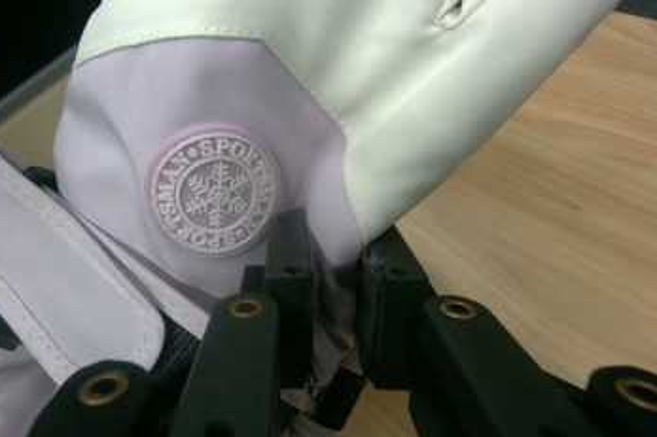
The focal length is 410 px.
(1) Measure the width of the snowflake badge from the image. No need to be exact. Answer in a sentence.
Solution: The physical width of the snowflake badge comes out to 26 millimetres.
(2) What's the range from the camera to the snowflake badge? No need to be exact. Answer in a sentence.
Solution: The range from the camera to the snowflake badge is 85 millimetres.
